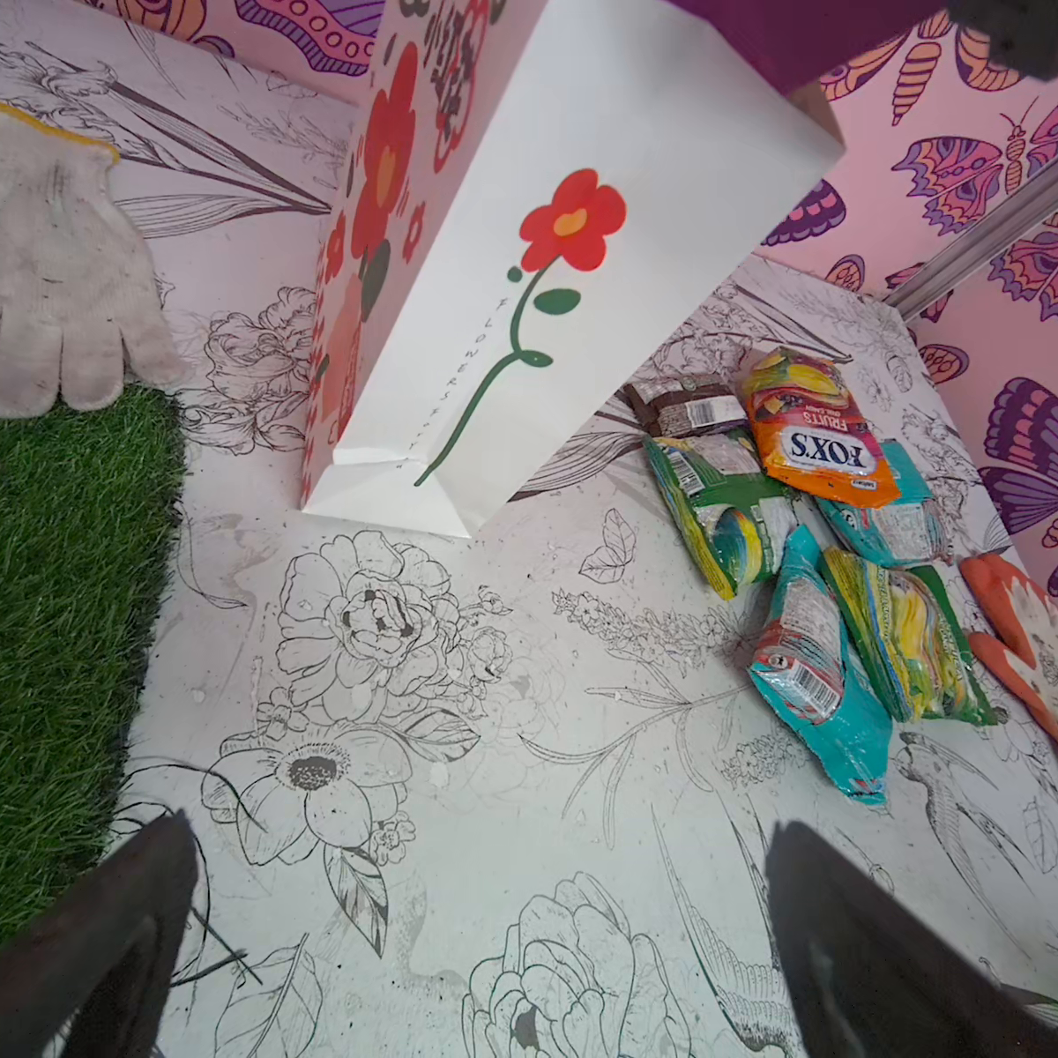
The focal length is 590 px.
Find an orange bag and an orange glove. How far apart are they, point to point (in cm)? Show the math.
Orange bag: at (819, 446), depth ≈ 52.4 cm
Orange glove: at (1036, 666), depth ≈ 55.9 cm
Difference across the image ≈ 29.5 cm
Depth difference = 55.9 - 52.4 = 3.5 cm
Total distance = √(difference across the image² + depth difference²) = √(29.5² + 3.5²) = 29.7 cm
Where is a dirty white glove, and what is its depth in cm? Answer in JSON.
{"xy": [55, 284], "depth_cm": 33.9}
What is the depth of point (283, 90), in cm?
50.0
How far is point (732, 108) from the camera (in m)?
0.173
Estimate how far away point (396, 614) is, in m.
0.348
